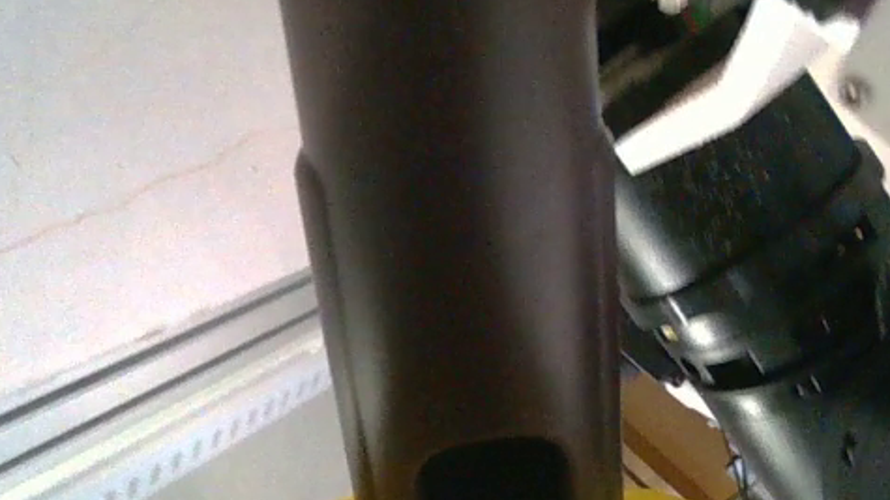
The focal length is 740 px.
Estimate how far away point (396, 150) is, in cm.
5.4
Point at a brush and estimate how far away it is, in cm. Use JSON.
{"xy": [445, 178], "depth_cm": 5.4}
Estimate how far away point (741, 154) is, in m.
0.136
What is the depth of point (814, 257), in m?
0.139
